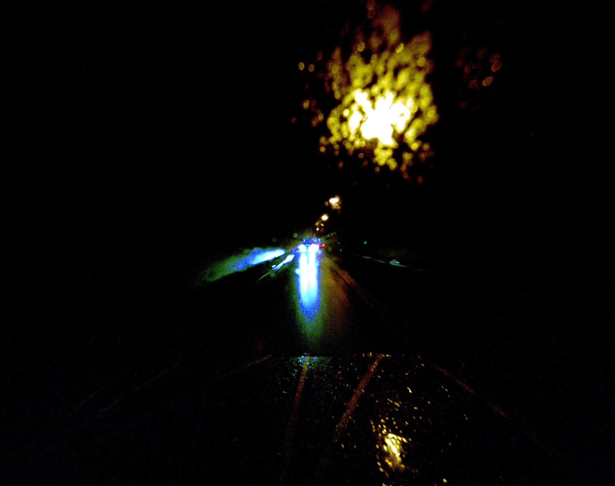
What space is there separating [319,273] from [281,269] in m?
3.53

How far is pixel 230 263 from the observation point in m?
9.79

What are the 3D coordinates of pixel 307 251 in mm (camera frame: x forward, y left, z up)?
(34542, 215, -968)

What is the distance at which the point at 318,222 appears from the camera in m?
36.6

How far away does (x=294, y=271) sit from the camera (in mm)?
12675

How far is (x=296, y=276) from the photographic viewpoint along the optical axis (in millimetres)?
11108

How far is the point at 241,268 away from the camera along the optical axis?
10936 millimetres

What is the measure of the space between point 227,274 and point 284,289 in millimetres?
2830

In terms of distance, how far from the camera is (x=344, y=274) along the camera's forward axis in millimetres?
11103

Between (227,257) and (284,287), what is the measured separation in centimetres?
310

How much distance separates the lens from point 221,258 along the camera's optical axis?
8.82 metres

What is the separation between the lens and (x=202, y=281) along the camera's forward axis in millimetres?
7008

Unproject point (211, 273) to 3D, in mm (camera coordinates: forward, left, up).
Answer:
(7821, 3500, -1006)

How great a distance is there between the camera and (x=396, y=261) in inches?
607

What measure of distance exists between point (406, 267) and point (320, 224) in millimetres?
27218

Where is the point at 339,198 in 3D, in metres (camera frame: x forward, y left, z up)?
(16.59, -2.37, 3.63)

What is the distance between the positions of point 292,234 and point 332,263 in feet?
86.8
